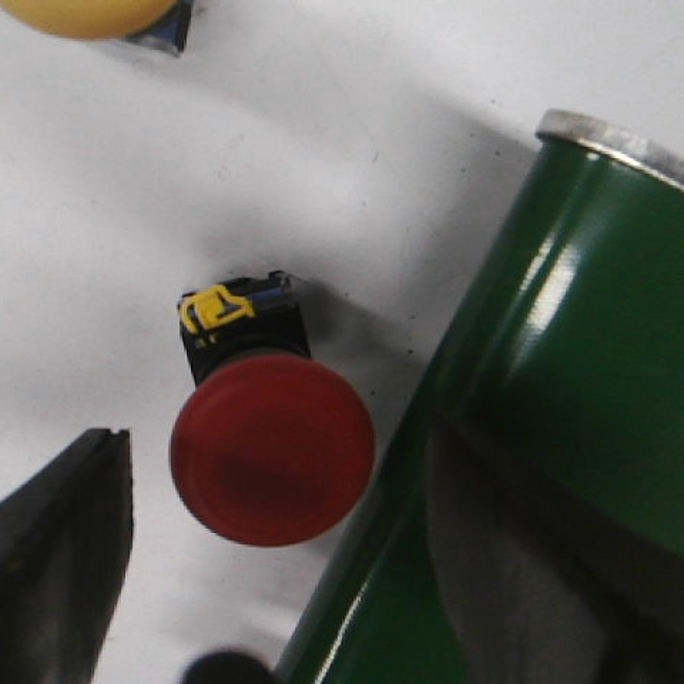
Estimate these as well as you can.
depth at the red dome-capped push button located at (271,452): 128 millimeters.
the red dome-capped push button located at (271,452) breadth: 38 millimeters.
